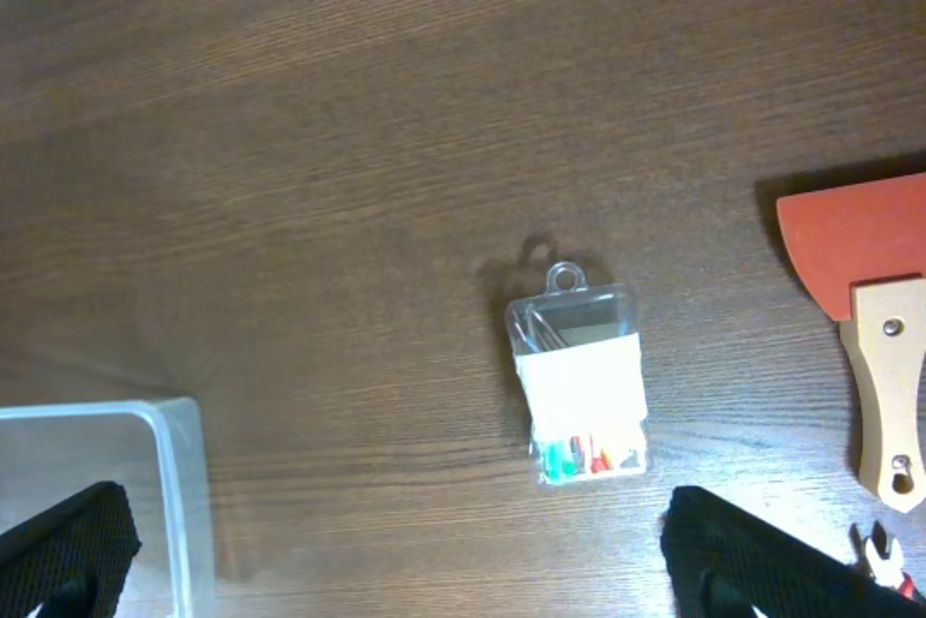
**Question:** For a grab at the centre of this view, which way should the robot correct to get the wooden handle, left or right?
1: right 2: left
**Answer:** 1

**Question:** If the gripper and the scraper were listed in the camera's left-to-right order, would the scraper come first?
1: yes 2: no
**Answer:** 2

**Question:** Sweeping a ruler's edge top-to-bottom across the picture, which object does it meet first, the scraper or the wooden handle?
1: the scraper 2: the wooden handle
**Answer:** 1

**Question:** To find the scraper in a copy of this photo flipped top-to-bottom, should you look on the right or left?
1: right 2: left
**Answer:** 1

